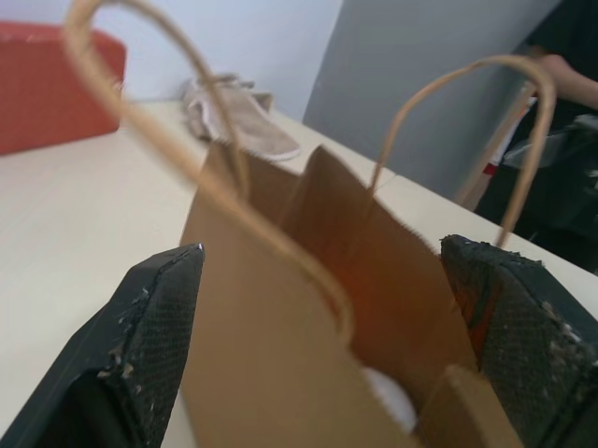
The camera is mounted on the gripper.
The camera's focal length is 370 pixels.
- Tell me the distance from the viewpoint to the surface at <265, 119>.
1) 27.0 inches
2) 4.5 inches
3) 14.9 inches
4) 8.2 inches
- 1) 27.0 inches
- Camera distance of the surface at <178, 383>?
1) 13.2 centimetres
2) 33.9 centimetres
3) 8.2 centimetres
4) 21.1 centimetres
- 3) 8.2 centimetres
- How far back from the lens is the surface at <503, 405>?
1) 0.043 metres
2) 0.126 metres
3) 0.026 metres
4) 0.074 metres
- 4) 0.074 metres
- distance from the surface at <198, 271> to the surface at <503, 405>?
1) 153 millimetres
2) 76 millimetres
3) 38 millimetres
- 2) 76 millimetres
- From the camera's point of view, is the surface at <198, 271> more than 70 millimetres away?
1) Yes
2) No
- 1) Yes
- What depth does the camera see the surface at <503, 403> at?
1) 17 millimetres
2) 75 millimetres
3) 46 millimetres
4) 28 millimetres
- 2) 75 millimetres
